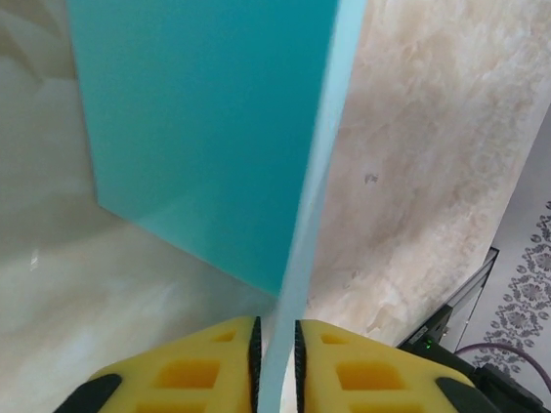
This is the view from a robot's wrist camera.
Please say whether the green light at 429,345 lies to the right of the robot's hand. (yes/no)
yes

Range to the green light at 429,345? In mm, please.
439

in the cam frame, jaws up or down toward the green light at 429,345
down

